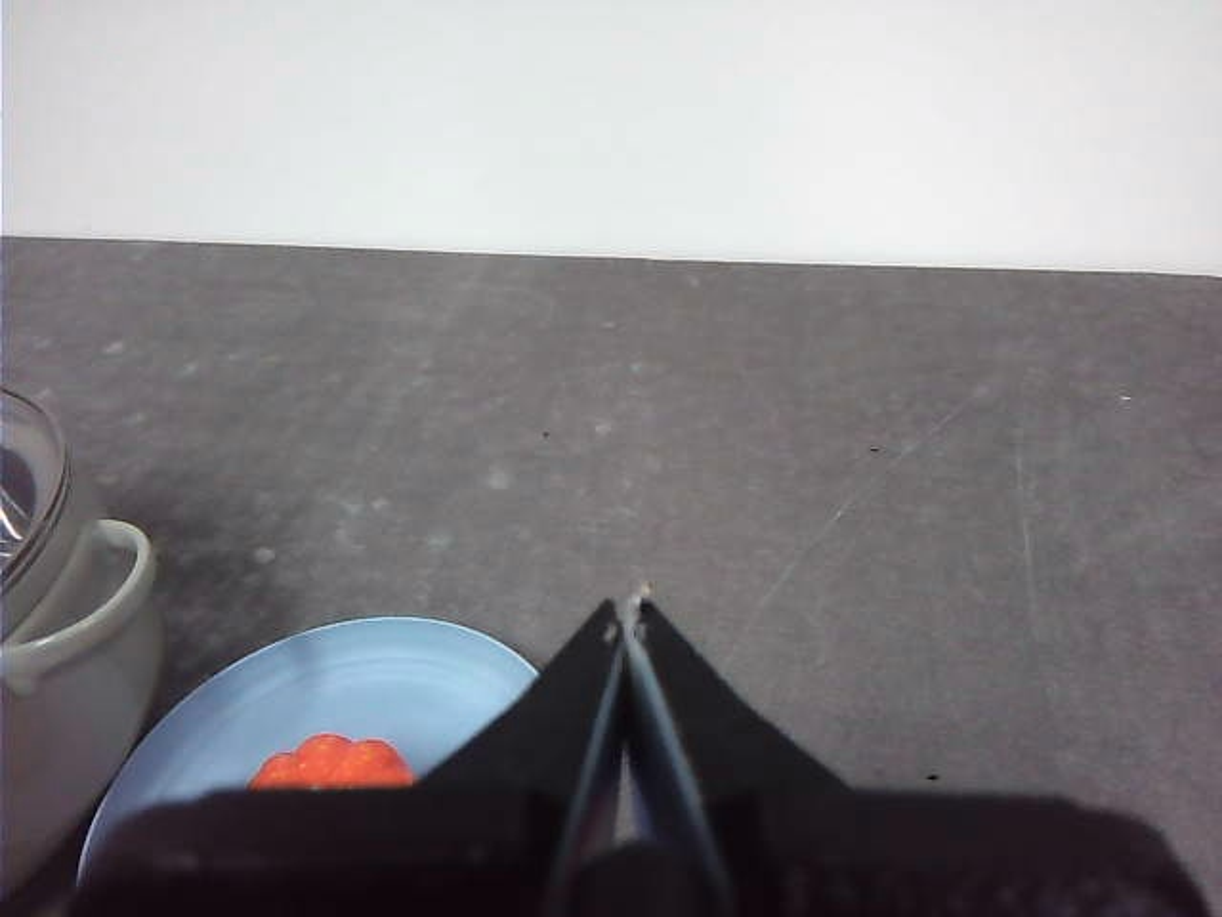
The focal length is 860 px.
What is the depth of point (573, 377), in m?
0.648
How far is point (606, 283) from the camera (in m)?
0.767
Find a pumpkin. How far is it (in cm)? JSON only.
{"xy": [329, 763], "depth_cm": 33.3}
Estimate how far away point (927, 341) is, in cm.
68.3
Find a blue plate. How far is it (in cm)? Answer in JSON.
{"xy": [365, 690], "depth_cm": 42.3}
